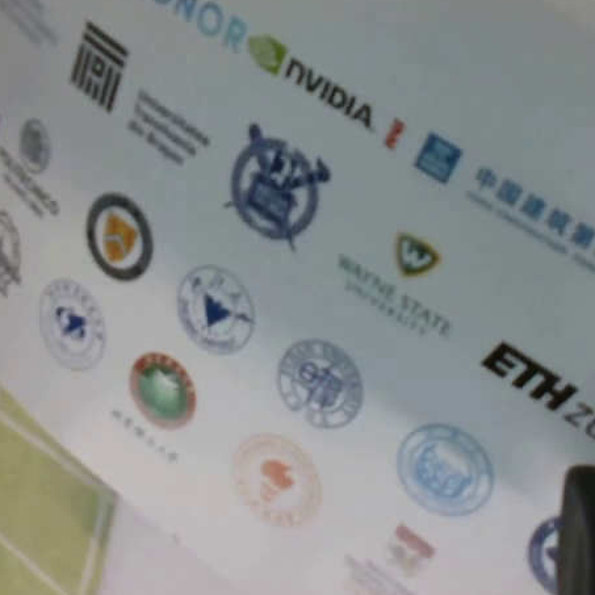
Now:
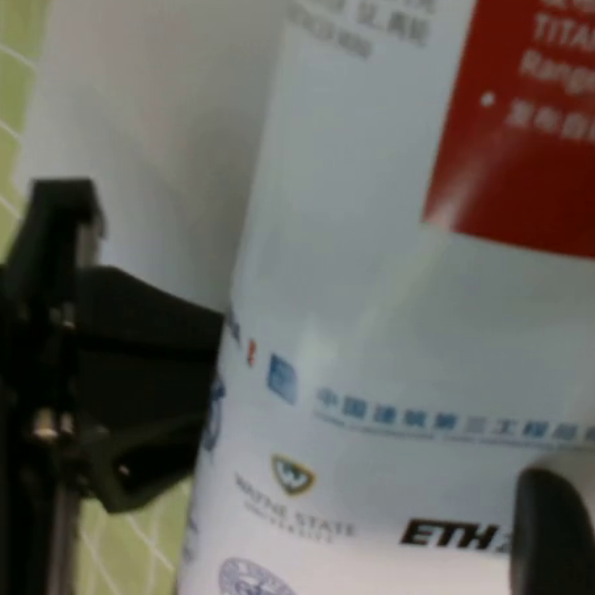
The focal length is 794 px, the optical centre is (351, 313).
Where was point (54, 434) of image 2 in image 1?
out of view
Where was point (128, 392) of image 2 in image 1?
out of view
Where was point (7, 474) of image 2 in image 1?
out of view
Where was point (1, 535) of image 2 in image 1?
out of view
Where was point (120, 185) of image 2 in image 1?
out of view
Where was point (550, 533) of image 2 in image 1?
on the gripper
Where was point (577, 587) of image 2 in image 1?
on the gripper
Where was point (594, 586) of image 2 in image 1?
on the gripper
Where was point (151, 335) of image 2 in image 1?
out of view
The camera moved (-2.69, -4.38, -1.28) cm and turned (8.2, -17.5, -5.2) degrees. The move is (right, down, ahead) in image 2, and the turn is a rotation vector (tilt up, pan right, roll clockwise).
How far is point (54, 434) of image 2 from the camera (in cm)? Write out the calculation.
Same point in image 1: out of view, so can't triangulate
Depth ≈ 20.1 cm
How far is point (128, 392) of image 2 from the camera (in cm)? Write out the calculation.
Same point in image 1: out of view, so can't triangulate
Depth ≈ 20.5 cm
